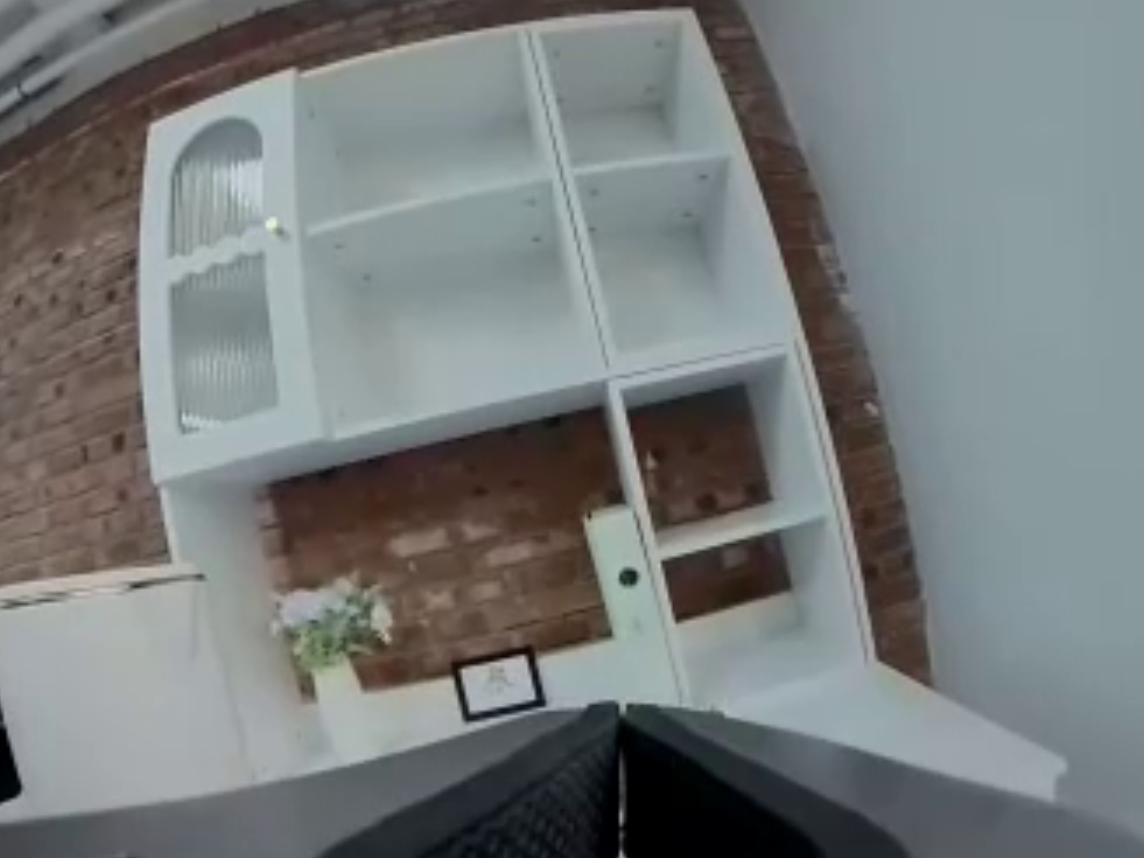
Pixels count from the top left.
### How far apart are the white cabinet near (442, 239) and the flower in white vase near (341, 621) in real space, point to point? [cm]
Roughly 64.3 cm

